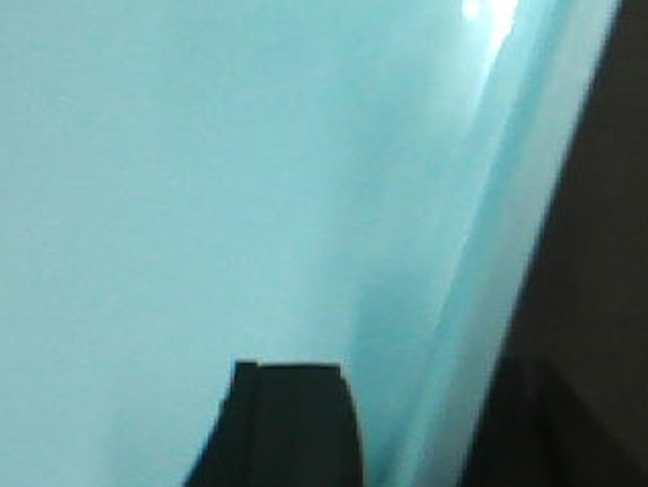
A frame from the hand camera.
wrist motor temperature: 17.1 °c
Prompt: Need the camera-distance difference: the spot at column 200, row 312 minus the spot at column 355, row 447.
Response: Something like 105 millimetres.

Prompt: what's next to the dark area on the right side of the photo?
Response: the edge of a pale blue surface is right next to it.

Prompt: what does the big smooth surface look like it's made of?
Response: it looks like shiny plastic, though the blur makes it hard to be sure.

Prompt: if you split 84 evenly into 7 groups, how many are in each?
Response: there are 12 in each group.

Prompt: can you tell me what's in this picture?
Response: it's a blurry close-up of a smooth, pale blue surface with a raised or folded edge, with a dark gripper-like shape at the bottom and a dark area on the right.

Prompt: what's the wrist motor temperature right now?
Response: 17.1 °c

